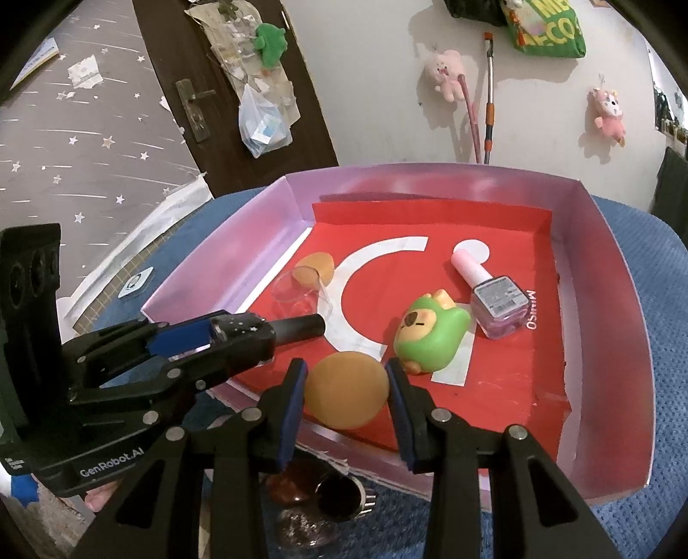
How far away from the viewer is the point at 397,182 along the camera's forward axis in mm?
231

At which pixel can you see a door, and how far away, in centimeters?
(206, 95), 61.1 centimeters

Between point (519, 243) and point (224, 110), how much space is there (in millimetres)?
1011

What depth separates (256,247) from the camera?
276 millimetres

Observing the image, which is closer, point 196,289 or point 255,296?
point 196,289

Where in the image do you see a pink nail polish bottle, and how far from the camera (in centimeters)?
[494, 293], 15.0 centimeters

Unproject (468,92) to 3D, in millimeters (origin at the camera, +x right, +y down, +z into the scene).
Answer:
(513, -855, 752)

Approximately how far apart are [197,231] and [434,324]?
1.627 feet

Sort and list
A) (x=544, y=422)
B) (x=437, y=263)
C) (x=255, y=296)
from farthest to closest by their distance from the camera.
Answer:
(x=255, y=296)
(x=437, y=263)
(x=544, y=422)

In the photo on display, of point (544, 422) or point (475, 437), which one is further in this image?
point (544, 422)

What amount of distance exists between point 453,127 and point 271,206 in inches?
43.97

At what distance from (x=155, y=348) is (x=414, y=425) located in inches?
5.84

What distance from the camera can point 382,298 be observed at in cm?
20.3

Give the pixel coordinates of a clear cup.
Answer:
[299, 293]

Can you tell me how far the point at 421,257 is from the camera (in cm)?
22.2

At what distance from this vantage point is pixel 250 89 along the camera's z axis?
2.334 feet

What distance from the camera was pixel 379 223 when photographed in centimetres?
26.7

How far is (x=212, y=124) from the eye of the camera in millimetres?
686

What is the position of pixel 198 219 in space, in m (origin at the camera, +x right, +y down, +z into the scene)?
(-0.331, -0.181, 0.514)

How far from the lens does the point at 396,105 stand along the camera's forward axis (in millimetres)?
986
